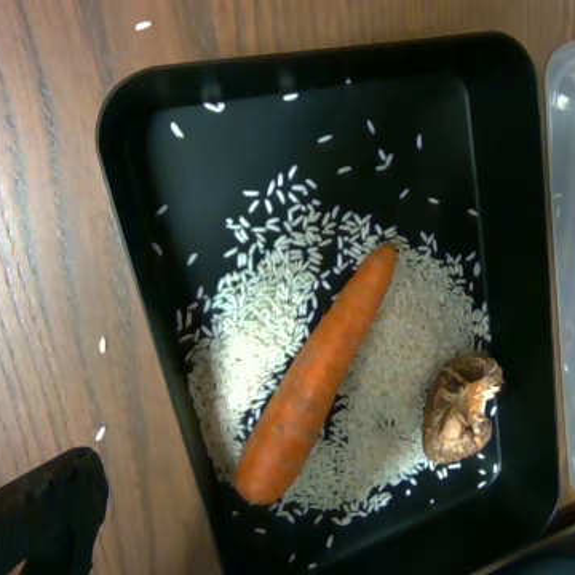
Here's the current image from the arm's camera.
Is the black tray at pixel x=446, y=88 to the right of the carrot at pixel x=286, y=432 or to the left of it, in the image? -> right
do the fingertips undershoot the black tray at pixel x=446, y=88 when the gripper goes 30 centimeters forward? True or false? -> false
If the robot picked up the black tray at pixel x=446, y=88, which way would it have to carry it in the image to reach the carrot at pixel x=286, y=432, down or up? -> down
Does 18 centimeters of forward motion undershoot the carrot at pixel x=286, y=432, in terms of where the gripper's fingertips end up? True or false? -> false
